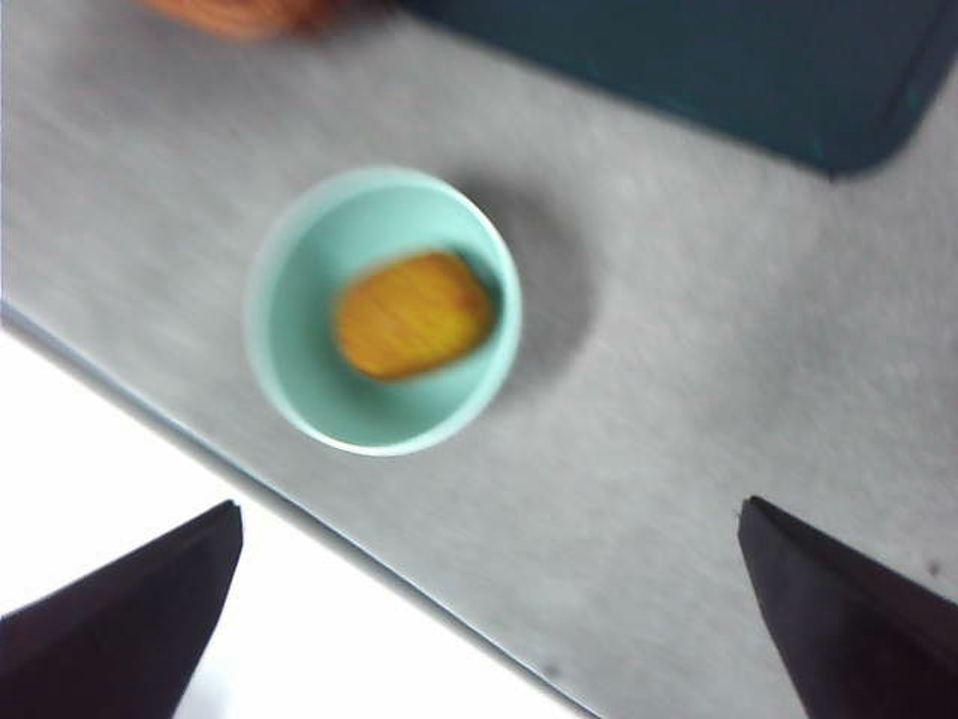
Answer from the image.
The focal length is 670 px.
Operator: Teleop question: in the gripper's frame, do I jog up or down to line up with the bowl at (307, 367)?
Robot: Move down.
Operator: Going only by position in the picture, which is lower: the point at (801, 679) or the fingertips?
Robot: The point at (801, 679) is lower in the picture.
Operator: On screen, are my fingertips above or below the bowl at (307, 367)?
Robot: The fingertips appear below the bowl at (307, 367) in the shot.
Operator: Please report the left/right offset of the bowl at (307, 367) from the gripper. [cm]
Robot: My estimate is 8.5cm to the left.
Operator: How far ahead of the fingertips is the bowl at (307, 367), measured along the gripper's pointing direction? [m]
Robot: That'd be 0.183m.
